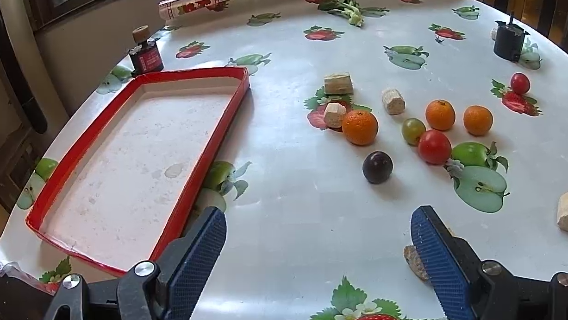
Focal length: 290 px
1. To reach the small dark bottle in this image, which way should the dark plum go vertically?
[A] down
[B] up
[B] up
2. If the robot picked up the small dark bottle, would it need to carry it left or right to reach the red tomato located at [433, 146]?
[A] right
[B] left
[A] right
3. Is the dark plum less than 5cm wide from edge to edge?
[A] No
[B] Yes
[B] Yes
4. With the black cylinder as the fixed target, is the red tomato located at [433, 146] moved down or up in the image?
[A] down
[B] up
[B] up
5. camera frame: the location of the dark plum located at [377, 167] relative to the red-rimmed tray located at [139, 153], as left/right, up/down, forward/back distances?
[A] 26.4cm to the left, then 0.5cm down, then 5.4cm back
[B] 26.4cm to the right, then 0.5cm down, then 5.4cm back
[B] 26.4cm to the right, then 0.5cm down, then 5.4cm back
